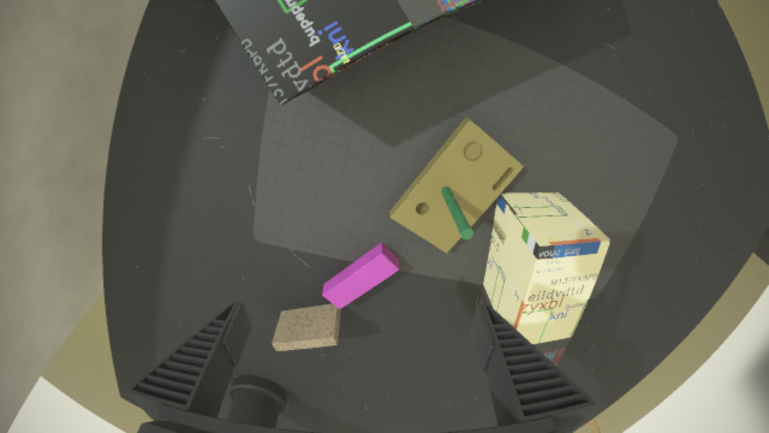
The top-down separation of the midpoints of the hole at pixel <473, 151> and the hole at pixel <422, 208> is 6.2 cm.
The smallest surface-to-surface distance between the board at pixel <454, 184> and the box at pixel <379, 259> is 2.9 cm.
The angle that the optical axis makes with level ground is 62 degrees.
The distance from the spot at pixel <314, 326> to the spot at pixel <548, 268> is 21.8 cm.
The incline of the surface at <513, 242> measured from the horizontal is 90 degrees.
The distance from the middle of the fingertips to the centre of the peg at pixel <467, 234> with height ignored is 6.5 cm.
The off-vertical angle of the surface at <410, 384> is 90 degrees.
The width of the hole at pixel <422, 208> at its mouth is 1.1 cm.
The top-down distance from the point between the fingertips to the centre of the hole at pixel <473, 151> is 8.9 cm.
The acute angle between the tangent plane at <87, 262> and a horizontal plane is 90 degrees.
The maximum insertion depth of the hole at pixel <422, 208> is 0.7 cm.
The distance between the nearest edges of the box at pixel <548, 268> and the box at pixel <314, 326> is 14.8 cm.
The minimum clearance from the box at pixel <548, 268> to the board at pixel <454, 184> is 0.4 cm.
